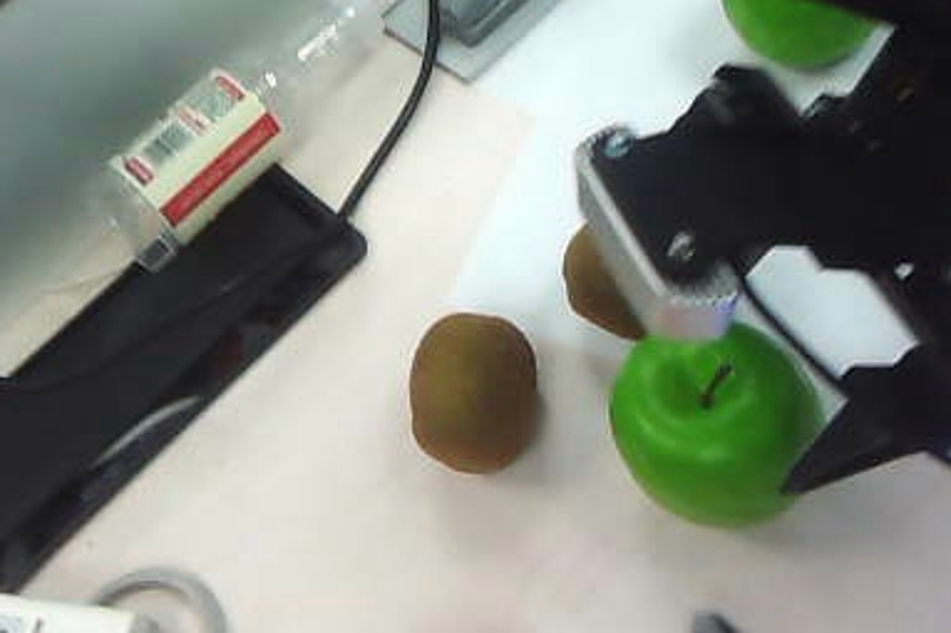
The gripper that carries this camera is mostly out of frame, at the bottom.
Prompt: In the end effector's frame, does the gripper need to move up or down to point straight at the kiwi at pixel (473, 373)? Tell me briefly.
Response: Shift down.

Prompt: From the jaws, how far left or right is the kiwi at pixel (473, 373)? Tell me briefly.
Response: 5.6 cm to the right, more or less.

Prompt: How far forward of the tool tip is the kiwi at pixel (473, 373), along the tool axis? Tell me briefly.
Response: Close to 32.5 cm.

